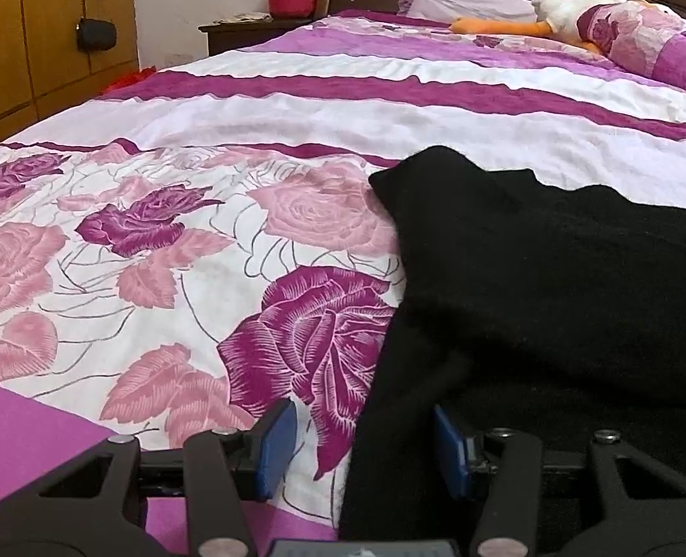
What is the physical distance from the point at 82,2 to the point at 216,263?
2.325 metres

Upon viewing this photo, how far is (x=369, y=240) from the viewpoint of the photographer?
258 millimetres

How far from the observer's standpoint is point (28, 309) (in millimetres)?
209

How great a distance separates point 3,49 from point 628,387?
2.171 metres

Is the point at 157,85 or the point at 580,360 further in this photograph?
the point at 157,85

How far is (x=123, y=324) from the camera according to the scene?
0.202m

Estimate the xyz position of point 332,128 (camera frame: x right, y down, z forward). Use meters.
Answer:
(-0.010, -0.131, 0.401)

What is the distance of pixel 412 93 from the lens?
0.578 m

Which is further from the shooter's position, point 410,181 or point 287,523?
point 410,181

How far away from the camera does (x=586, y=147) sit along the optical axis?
1.284 ft

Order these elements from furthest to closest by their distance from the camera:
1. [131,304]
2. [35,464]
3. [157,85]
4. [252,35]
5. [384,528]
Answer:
1. [252,35]
2. [157,85]
3. [131,304]
4. [35,464]
5. [384,528]

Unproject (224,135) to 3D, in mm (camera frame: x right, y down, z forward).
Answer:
(-109, -131, 413)

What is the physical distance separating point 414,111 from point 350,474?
39.2 centimetres

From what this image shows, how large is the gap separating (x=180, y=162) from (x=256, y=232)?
0.158 m

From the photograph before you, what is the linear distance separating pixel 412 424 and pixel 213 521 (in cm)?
8.9

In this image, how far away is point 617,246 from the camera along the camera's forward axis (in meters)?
0.214

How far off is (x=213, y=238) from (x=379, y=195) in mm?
105

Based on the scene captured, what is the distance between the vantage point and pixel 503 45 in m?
1.184

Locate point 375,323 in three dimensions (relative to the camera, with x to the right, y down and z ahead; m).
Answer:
(0.014, 0.019, 0.199)

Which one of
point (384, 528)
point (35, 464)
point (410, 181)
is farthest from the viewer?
point (410, 181)

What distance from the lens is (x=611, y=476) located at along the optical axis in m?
0.073

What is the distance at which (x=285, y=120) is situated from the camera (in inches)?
16.37

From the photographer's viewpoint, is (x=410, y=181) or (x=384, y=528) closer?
(x=384, y=528)
